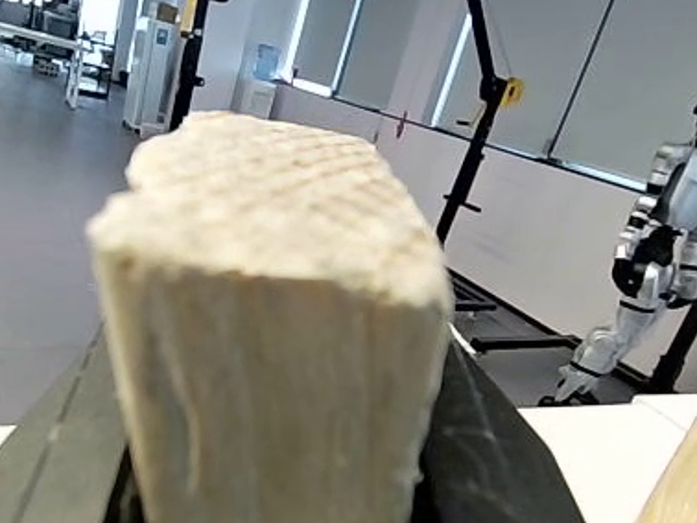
Q: What's the camera depth reading for the point at (229, 485)?
A) 3 centimetres
B) 6 centimetres
A: B
Q: Could you estimate how far the point at (463, 422) is from the camera?
A) 13 centimetres
B) 7 centimetres
A: B
Q: How far away from the viewer does the point at (288, 139) sit?
A) 14 centimetres
B) 8 centimetres
A: B
Q: Determine the distance from the point at (290, 470) to the point at (235, 413).
A) 2 centimetres
B) 1 centimetre
A: B
Q: please estimate depth for the point at (290, 470)
A) 20 centimetres
B) 6 centimetres
C) 13 centimetres
D) 9 centimetres
A: B
